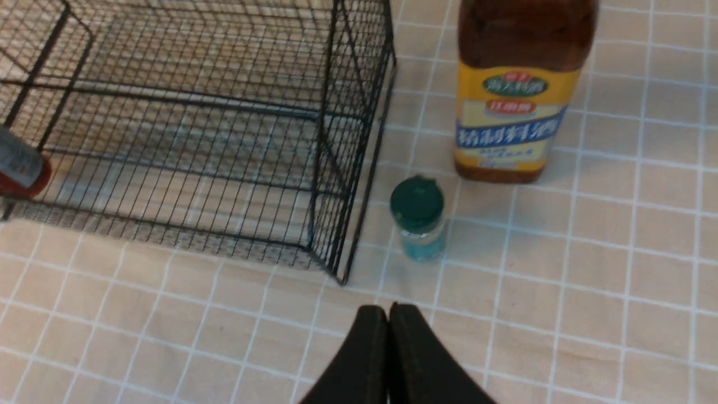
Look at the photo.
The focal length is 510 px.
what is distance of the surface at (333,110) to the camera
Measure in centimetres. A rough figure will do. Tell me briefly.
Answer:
Along the camera's viewing axis, the surface at (333,110) is 49 cm out.
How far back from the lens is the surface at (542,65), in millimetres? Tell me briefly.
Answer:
The distance from the camera to the surface at (542,65) is 291 mm.
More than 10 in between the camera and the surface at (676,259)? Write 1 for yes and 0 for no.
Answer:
1
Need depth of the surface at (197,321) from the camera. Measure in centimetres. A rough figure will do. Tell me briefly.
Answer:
The range from the camera to the surface at (197,321) is 45 cm.
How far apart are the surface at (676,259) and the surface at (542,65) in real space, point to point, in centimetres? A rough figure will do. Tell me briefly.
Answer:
The estimated distance from the surface at (542,65) to the surface at (676,259) is 22 cm.
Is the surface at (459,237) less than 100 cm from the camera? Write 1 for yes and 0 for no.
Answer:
1
